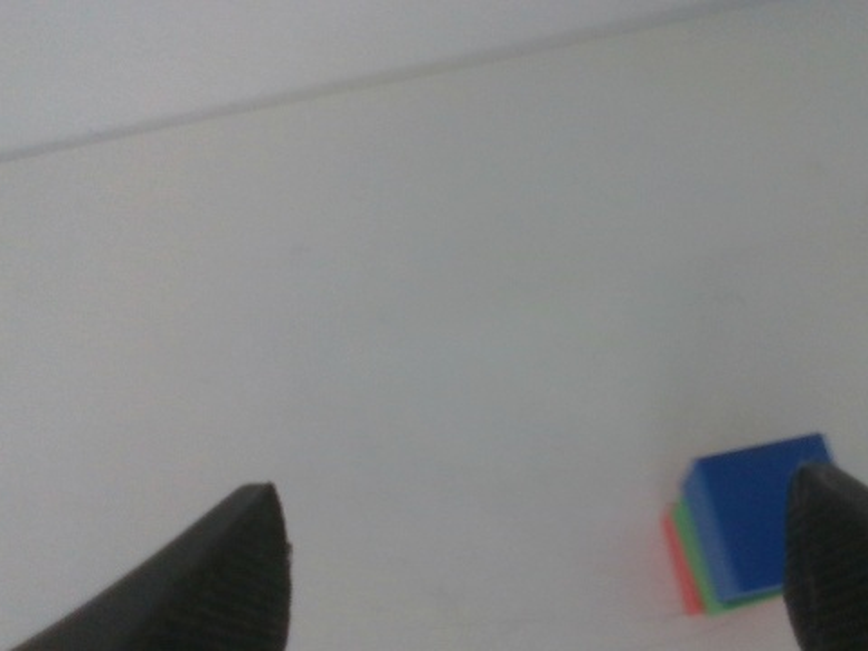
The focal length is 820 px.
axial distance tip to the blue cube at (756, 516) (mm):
160
